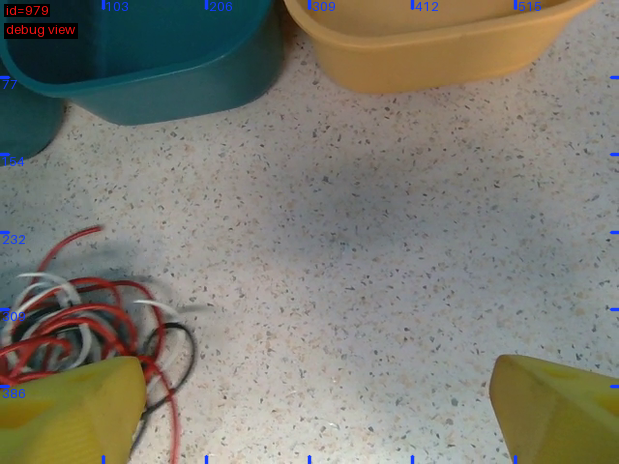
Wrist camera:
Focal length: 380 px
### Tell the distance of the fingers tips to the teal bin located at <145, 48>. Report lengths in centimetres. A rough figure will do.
28 cm

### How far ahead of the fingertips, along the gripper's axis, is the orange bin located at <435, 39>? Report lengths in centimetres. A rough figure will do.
12 cm

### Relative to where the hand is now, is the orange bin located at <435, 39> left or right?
right

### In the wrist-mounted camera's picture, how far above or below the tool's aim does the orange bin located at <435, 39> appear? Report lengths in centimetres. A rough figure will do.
8 cm up

